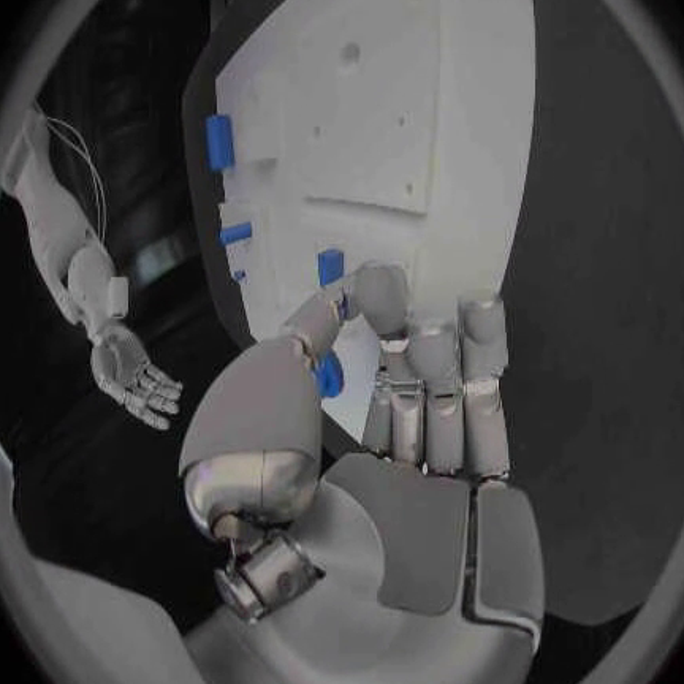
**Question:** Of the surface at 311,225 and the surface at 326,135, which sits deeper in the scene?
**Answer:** The surface at 311,225.

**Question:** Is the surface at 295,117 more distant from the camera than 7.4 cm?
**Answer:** Yes.

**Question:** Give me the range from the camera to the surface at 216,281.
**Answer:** 54.4 cm.

